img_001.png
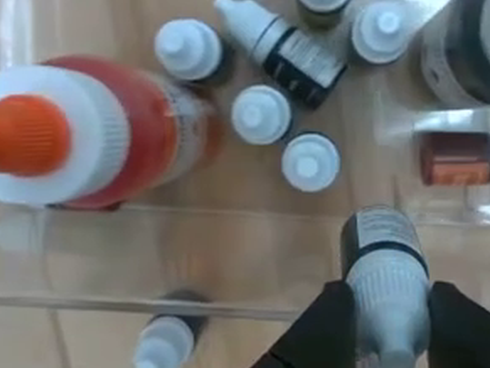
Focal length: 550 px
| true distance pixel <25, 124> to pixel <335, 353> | 2.7 inches |
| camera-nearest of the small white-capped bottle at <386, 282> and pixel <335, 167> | the small white-capped bottle at <386, 282> |
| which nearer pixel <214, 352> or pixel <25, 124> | pixel <25, 124> |
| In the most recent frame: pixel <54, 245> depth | 8.8 inches |
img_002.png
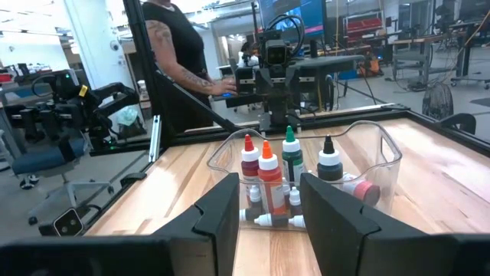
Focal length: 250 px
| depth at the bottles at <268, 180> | 14.0 inches |
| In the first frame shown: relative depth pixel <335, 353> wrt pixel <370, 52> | -3.5 inches |
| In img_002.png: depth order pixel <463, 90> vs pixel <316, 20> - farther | pixel <463, 90> |
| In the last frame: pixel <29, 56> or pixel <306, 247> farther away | pixel <29, 56> |
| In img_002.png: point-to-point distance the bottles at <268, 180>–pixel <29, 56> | 180.2 inches |
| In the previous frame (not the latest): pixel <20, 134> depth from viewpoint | 4.0 inches |
